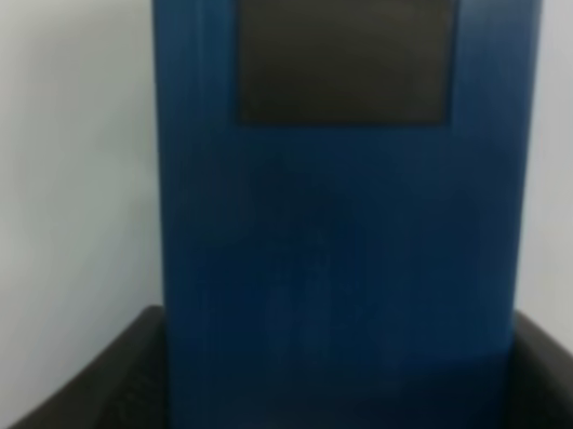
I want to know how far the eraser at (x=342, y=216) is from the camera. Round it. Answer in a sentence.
From the lens, the eraser at (x=342, y=216) is about 4 in away.
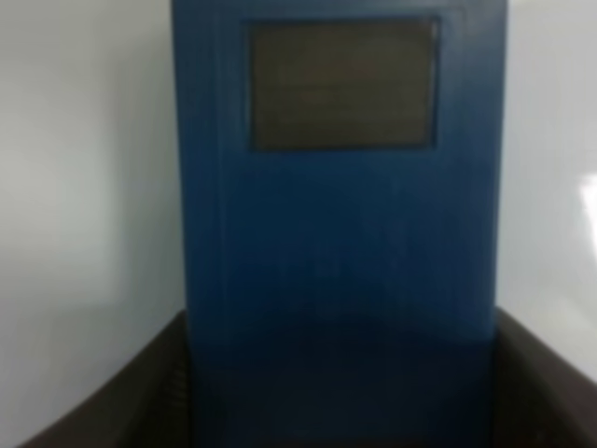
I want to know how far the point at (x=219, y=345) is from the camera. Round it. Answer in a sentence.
From the lens, the point at (x=219, y=345) is about 4 in away.
